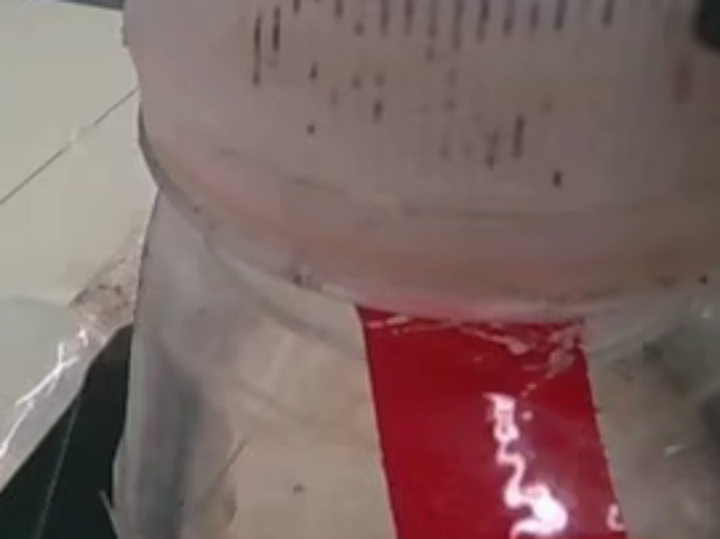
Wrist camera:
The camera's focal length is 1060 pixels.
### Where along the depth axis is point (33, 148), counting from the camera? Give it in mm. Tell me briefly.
From where the picture was taken, point (33, 148) is about 490 mm away.

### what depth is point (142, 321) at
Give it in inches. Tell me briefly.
In this image, the depth of point (142, 321) is roughly 2.7 in.

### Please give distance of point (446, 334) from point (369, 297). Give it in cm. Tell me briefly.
Going straight from point (446, 334) to point (369, 297) covers 0.5 cm.

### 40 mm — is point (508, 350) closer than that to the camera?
Nope.

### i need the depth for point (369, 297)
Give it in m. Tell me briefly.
The z-distance from the camera to point (369, 297) is 0.060 m.

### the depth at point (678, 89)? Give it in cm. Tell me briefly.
Point (678, 89) sits 5.9 cm from the camera.

